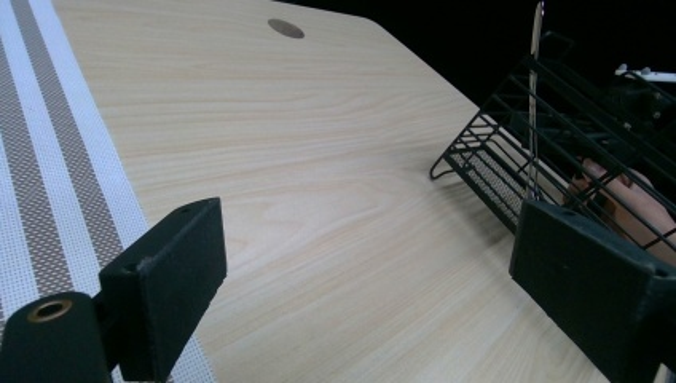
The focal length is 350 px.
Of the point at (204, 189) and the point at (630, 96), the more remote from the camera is the point at (630, 96).
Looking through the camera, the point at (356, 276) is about 21.8 centimetres away.
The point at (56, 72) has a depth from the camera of 23.7 centimetres.
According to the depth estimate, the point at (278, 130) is 29.2 centimetres from the camera.
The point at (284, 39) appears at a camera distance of 42.9 centimetres.
